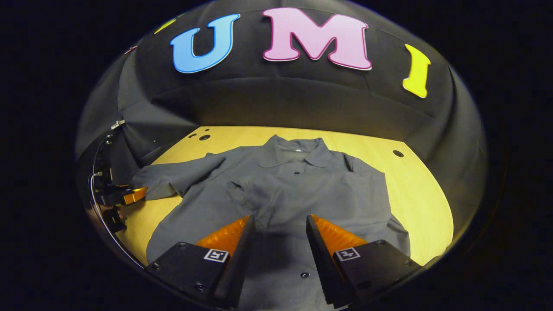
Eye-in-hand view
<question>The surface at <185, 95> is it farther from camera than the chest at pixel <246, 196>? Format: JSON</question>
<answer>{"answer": true}</answer>
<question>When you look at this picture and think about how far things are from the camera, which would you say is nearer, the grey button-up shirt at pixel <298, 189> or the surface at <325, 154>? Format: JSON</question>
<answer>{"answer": "grey button-up shirt at pixel <298, 189>"}</answer>
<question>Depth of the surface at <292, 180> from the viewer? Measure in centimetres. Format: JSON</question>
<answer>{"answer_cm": 32.6}</answer>
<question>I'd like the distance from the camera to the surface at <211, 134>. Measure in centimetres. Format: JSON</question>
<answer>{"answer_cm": 57.9}</answer>
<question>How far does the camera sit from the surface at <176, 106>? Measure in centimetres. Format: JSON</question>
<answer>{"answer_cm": 51.0}</answer>
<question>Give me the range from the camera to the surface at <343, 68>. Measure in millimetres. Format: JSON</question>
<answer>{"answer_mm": 326}</answer>
